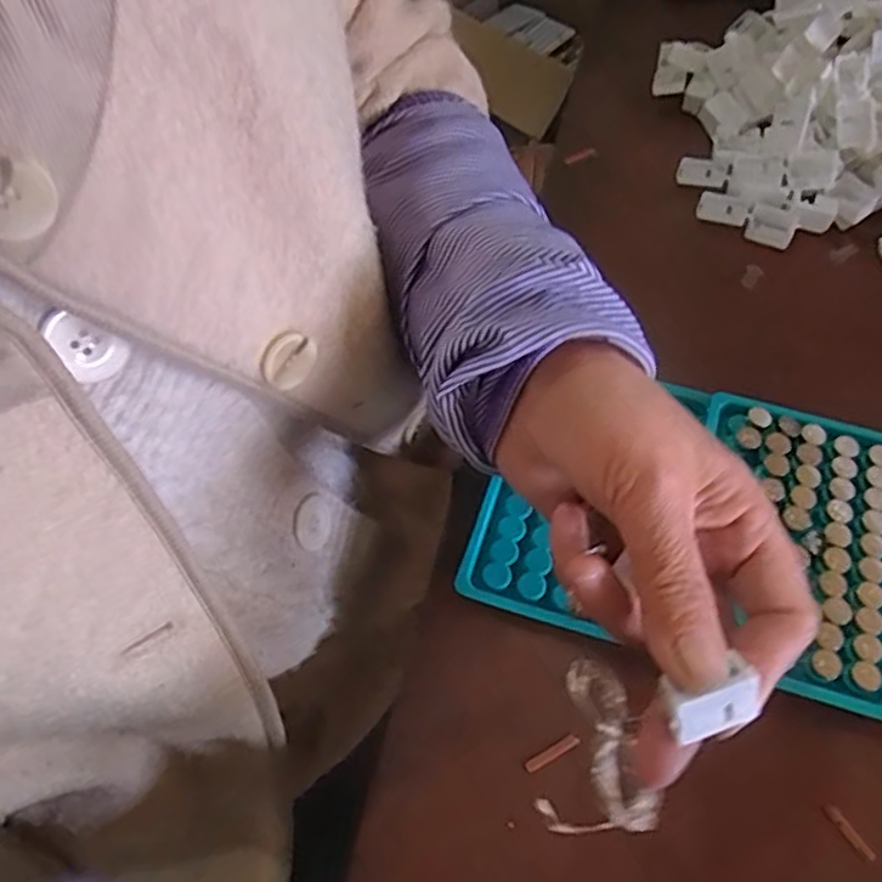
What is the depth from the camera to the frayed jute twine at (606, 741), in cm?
24.0
